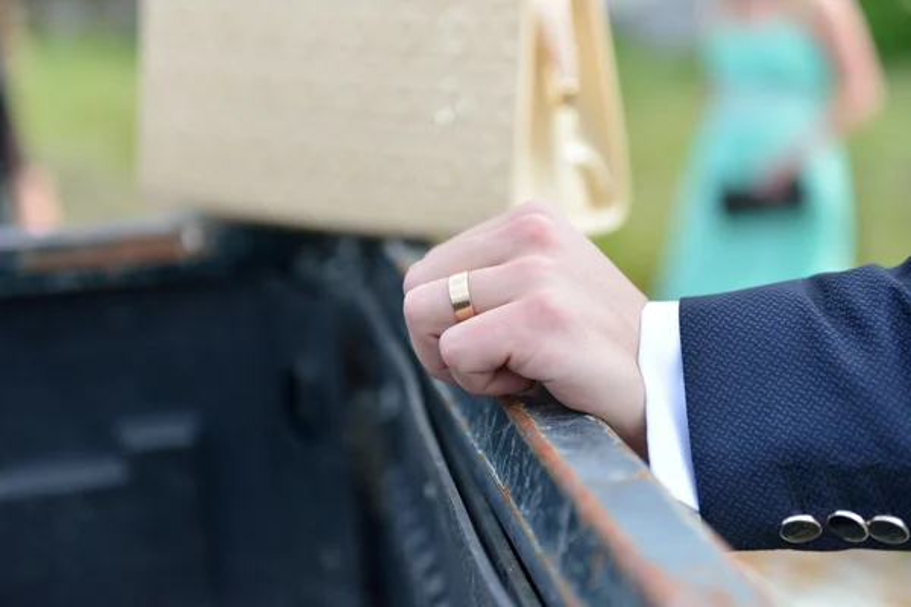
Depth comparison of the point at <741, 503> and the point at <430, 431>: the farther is the point at <430, 431>.
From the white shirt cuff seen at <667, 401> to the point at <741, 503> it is 0.053 m.
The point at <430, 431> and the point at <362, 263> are 0.237 m apart.
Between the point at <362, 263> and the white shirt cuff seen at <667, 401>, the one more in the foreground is the white shirt cuff seen at <667, 401>.
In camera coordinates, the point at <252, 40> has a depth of 0.993 m.
